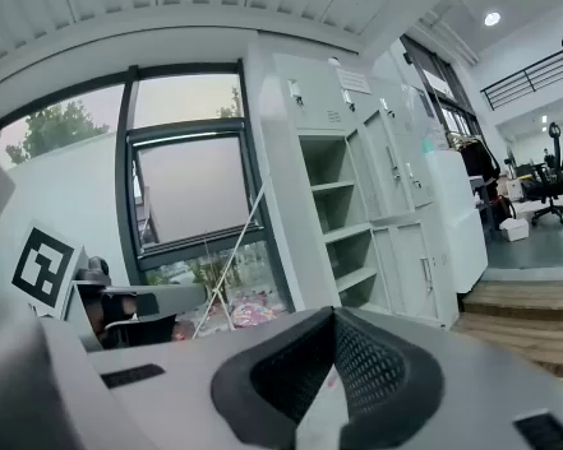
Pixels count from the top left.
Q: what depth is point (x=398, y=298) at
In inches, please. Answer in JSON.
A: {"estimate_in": 30.5}
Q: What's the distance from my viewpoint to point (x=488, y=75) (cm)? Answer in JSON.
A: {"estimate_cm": 245.8}
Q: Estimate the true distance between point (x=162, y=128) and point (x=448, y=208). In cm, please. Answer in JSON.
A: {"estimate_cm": 210.5}
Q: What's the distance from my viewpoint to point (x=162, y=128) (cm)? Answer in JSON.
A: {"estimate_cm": 126.4}
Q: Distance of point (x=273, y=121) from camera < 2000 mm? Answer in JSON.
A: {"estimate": true}
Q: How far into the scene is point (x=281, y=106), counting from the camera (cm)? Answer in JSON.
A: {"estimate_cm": 82.5}
